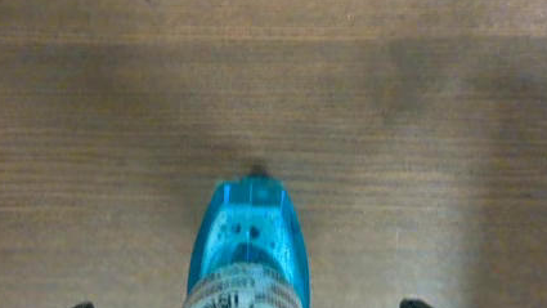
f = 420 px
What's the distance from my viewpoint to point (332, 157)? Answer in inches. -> 10.3
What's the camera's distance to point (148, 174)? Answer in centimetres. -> 26.1
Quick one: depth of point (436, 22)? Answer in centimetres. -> 26.6
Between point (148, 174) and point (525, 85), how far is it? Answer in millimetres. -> 239
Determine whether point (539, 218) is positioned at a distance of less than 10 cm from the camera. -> no
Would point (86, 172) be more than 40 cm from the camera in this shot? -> no
